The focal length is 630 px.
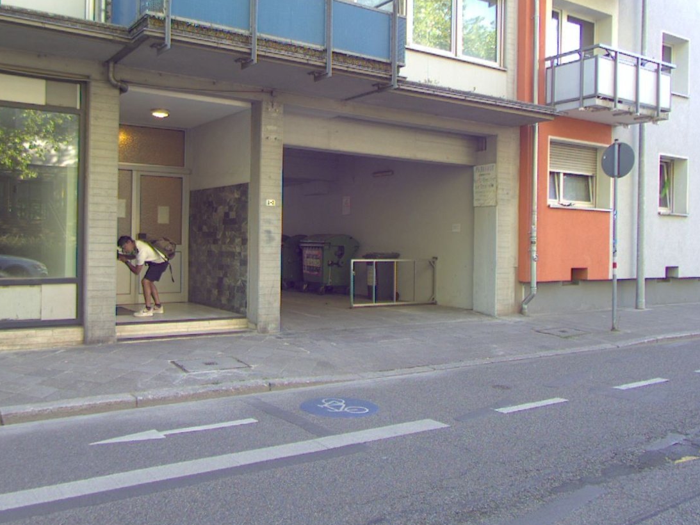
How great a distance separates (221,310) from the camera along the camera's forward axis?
31.7ft

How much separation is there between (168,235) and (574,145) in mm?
9215

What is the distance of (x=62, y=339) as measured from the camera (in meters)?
7.66

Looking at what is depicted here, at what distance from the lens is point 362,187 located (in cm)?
1581

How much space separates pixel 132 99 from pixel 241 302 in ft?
11.2

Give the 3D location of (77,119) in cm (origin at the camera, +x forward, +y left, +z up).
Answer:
(766, 350, 177)

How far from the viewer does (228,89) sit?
8915 millimetres

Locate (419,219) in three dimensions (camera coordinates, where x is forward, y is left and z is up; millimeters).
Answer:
(14328, -1485, 916)

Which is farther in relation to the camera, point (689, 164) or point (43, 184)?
point (689, 164)

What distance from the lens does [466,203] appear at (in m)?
13.3

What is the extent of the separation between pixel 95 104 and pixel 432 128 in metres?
6.74

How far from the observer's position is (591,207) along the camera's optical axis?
1429 cm

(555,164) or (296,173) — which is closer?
(555,164)

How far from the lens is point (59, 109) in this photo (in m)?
7.72

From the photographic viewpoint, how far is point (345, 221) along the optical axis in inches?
645

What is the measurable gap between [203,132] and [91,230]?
11.3 ft

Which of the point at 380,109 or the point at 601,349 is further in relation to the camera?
the point at 380,109

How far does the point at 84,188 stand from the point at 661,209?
531 inches

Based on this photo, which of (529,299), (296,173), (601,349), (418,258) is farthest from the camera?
(296,173)

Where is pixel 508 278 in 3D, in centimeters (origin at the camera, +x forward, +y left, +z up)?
(1295, -304, -29)

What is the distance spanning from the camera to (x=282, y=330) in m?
9.38

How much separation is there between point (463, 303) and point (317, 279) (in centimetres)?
372

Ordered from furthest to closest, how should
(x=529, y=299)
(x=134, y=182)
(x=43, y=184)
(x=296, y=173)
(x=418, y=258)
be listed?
(x=296, y=173) > (x=418, y=258) > (x=529, y=299) > (x=134, y=182) > (x=43, y=184)
